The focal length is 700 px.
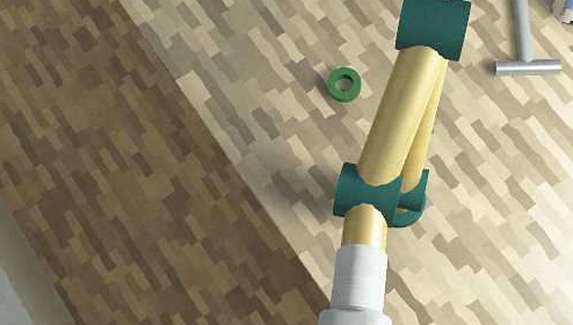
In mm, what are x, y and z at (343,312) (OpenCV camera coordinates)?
(62, 161, 753)

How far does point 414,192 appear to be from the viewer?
1002 millimetres

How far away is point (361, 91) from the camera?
1.20 metres

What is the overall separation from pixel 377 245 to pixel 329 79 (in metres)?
0.47

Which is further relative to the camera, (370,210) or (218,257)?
(218,257)

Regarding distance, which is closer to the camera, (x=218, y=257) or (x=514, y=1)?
(x=514, y=1)

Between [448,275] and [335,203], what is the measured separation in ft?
1.23

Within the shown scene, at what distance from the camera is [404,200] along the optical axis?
1.01 metres

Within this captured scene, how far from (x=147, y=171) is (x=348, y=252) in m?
1.32

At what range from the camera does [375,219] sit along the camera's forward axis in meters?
0.79

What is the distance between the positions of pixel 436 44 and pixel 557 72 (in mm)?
513

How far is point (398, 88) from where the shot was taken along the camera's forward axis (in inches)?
30.16

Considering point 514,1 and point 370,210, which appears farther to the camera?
point 514,1

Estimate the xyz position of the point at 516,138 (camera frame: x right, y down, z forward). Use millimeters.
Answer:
(385, -39, 1148)

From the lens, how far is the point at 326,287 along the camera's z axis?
3.666 ft

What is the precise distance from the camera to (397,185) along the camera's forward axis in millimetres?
800

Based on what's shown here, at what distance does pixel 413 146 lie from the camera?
909 millimetres
